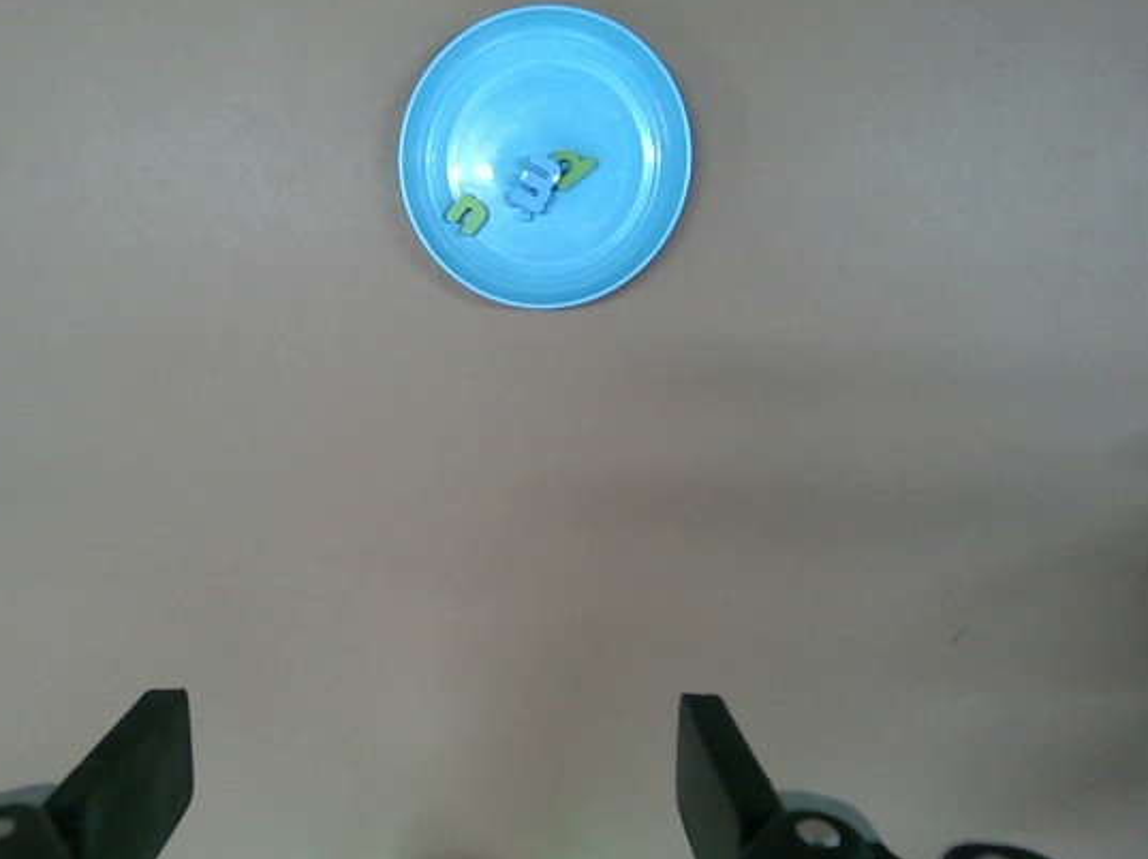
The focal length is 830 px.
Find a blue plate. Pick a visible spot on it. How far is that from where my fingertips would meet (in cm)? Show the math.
Where the fingertips would meet: pixel (433, 741), depth ≈ 16.4 cm
Blue plate: pixel (548, 86), depth ≈ 57.0 cm
Ahead = object depth - fingertip depth = 57.0 - 16.4 = 40.6 cm
Right of the fingertips ≈ 5.4 cm
Down from the fingertips ≈ -29.8 cm
Straight-line distance = sqrt(ahead^2 + right^2 + down^2) = sqrt(40.6^2 + 5.4^2 + (-29.8)^2) = 50.7 cm
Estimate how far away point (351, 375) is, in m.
0.625
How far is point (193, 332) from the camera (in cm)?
62.4
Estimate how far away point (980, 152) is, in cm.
57.3
